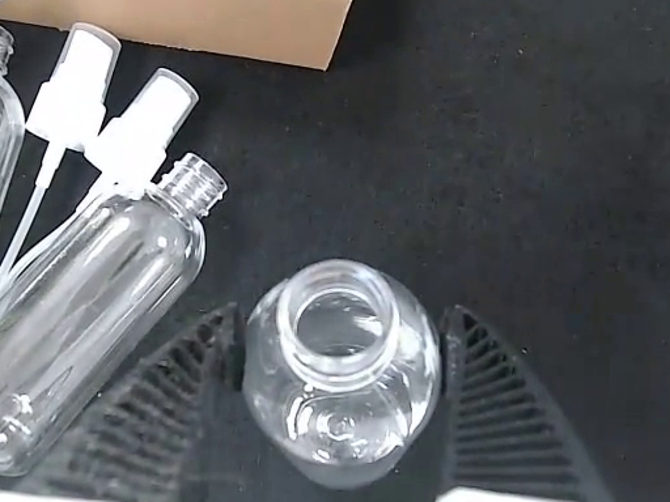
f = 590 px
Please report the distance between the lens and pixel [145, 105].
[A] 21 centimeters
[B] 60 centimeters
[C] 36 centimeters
[A] 21 centimeters
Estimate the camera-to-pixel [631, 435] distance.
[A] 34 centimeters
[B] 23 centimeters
[B] 23 centimeters
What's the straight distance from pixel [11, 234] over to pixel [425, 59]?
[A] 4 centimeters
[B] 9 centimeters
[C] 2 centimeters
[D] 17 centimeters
[D] 17 centimeters
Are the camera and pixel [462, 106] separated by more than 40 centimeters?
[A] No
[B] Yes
[A] No
